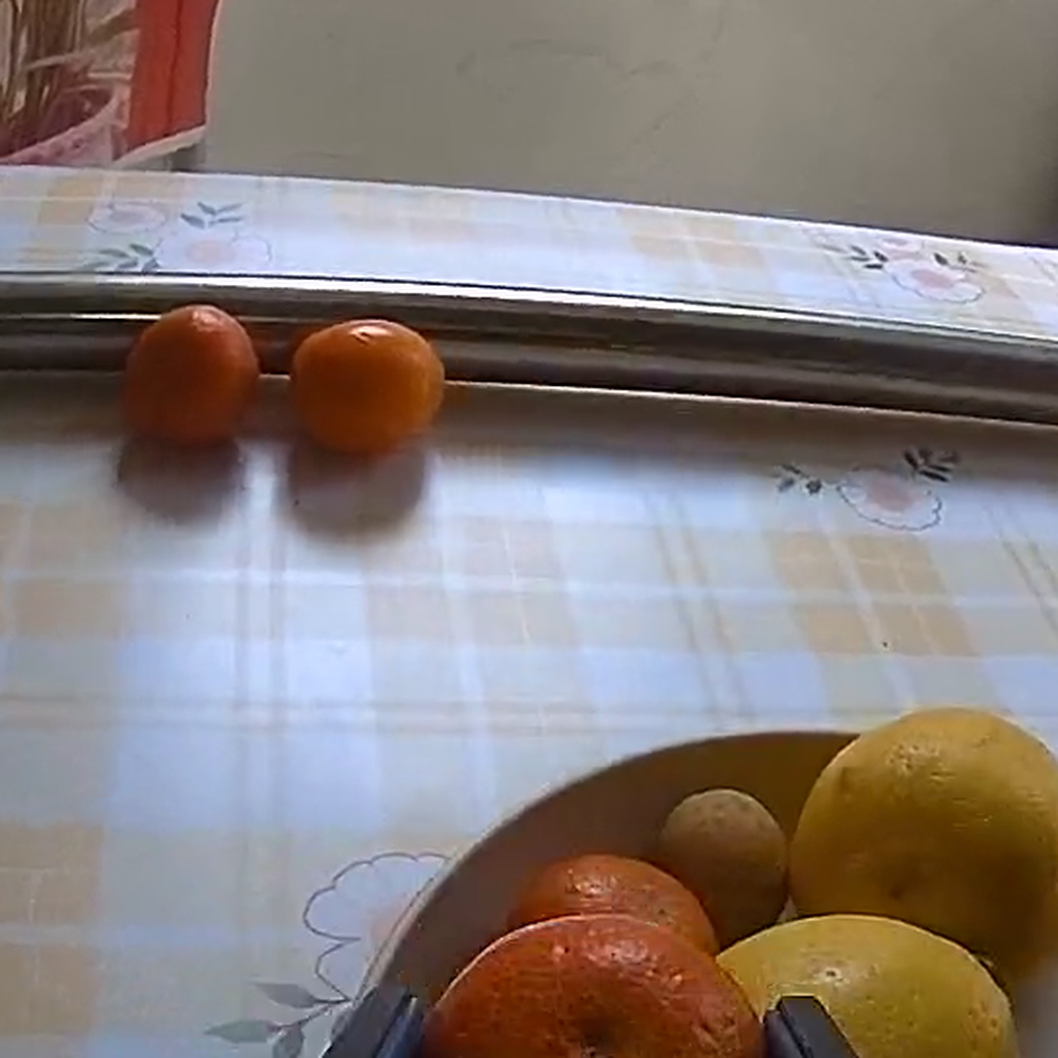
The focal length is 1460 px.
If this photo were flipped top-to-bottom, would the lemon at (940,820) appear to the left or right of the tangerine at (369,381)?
right
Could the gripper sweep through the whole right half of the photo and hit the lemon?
yes
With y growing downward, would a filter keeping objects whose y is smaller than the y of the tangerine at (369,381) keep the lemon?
no
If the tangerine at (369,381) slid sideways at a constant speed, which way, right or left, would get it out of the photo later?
right
